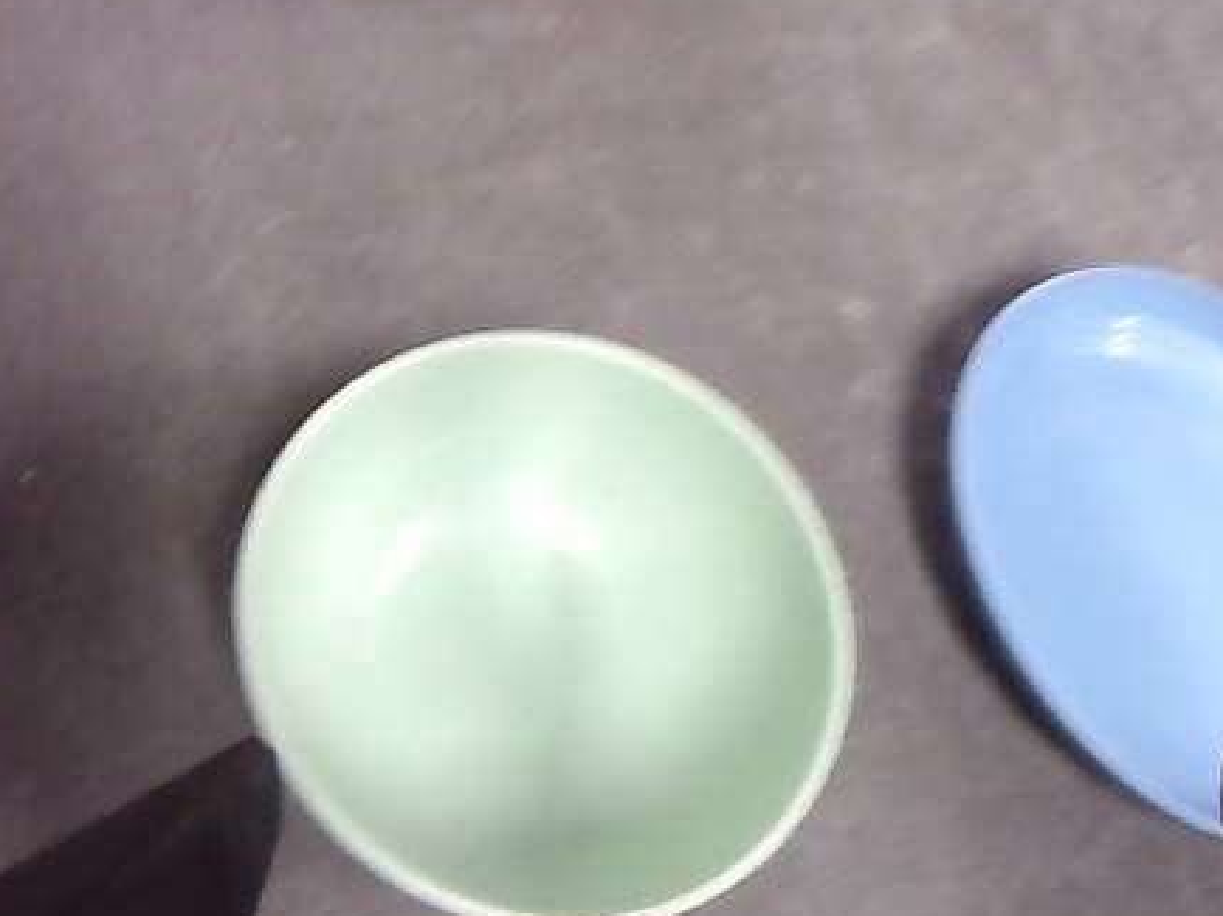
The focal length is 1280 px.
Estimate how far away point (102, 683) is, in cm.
28.7
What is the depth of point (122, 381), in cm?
31.6
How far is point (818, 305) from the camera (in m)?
0.419
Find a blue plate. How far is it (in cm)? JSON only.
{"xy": [1201, 545], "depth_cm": 44.0}
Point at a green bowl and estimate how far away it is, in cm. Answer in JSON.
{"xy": [545, 621], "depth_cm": 33.1}
